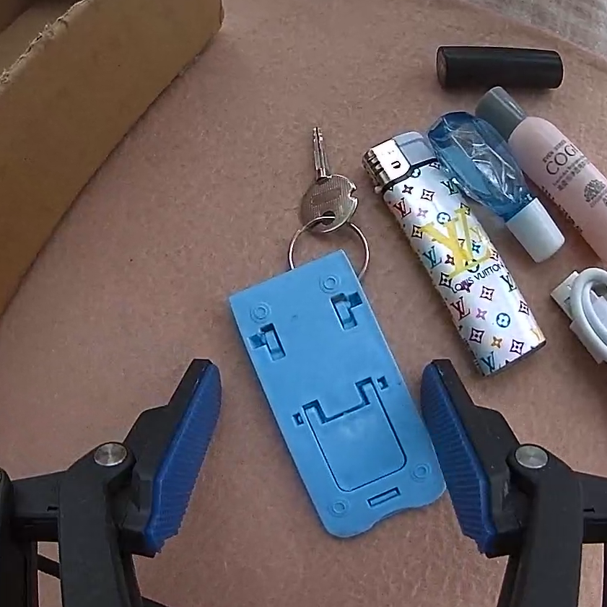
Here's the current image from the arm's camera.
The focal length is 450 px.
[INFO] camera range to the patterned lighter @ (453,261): 12.6 cm.
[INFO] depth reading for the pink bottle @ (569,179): 12.7 cm.
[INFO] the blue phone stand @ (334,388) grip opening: 3.6 cm.
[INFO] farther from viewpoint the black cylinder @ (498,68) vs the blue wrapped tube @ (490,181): The black cylinder.
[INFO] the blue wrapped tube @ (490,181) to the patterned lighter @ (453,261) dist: 2.6 cm.
